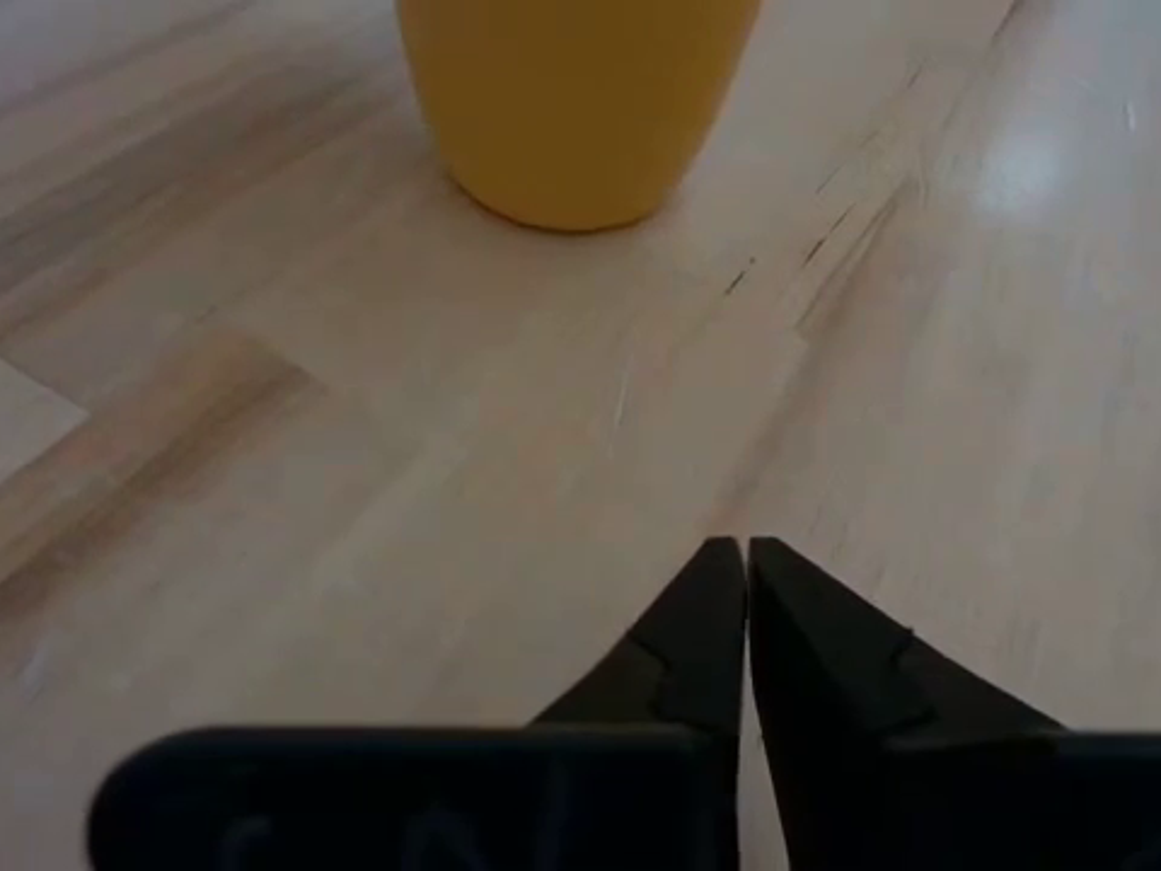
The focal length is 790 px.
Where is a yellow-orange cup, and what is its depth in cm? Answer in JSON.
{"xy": [576, 97], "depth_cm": 14.0}
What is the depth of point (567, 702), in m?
0.06
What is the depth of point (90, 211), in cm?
14.9
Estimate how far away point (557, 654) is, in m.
0.12
